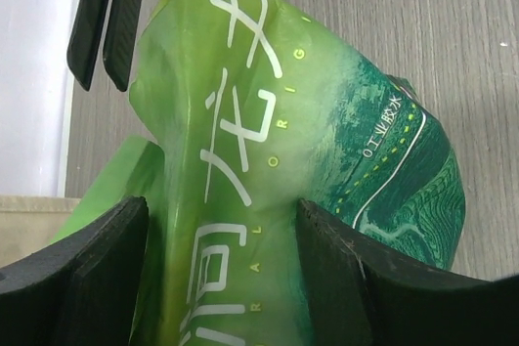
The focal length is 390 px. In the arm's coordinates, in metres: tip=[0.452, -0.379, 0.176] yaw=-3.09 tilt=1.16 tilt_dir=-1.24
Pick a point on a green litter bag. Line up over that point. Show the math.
Green litter bag: pixel (266, 113)
Where the gripper would land: (336, 225)
Error right in the picture ~ 0.022 m, ignoring height (the point only appears left of the landing spot because of the viewpoint)
Error up in the picture ~ 0.035 m
Picture right, in the arm's axes = (cos(yaw), sin(yaw)) = (cos(-3.09), sin(-3.09)) = (-0.999, -0.052)
Picture up, in the arm's axes = (-sin(yaw), cos(yaw)) = (0.052, -0.999)
Move = error right * picture right + error up * picture up = 0.022 * (-0.999, -0.052) + 0.035 * (0.052, -0.999) = (-0.020, -0.036) m
Target = tip + move = (0.452, -0.379) + (-0.020, -0.036) = (0.432, -0.415) m
Length of the move = sqrt((-0.020)**2 + (-0.036)**2) = 0.041 m
Lined up before the move (within 0.02 m)? 0.041 >= 0.02, so no
